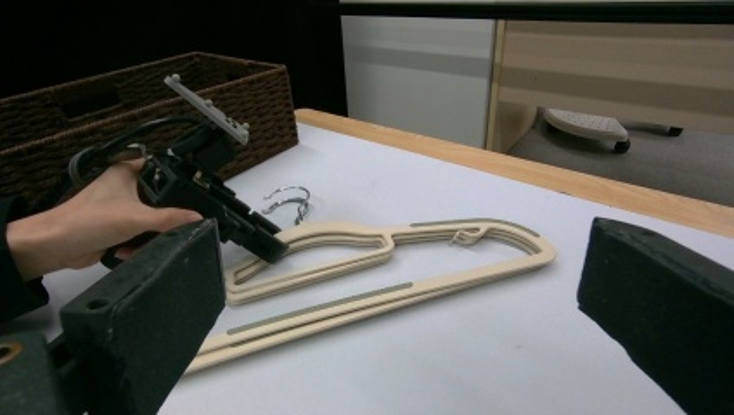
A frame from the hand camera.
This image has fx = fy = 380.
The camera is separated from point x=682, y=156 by 159.5 centimeters.
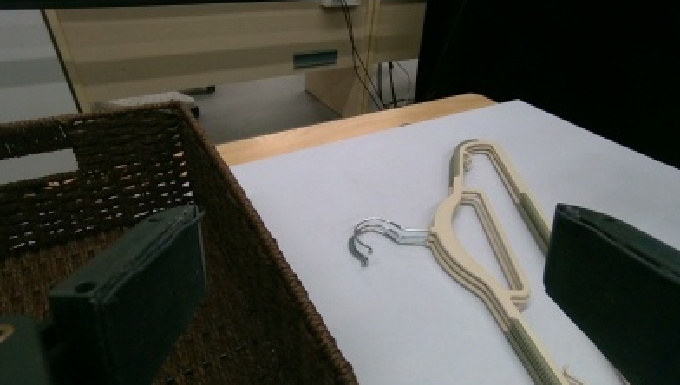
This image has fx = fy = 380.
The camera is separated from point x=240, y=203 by 22.3 centimeters.
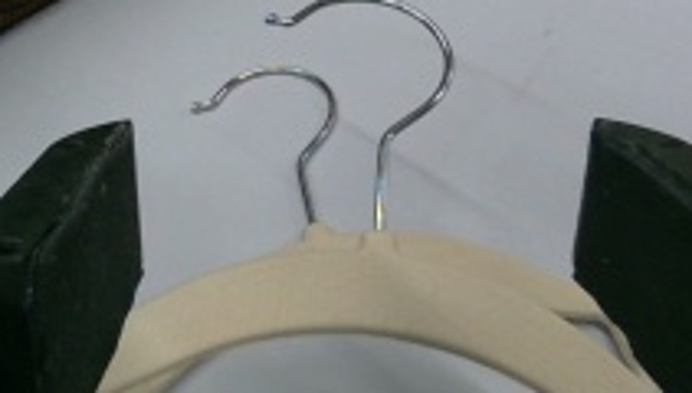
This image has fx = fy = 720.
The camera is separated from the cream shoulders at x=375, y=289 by 20.2 centimeters.
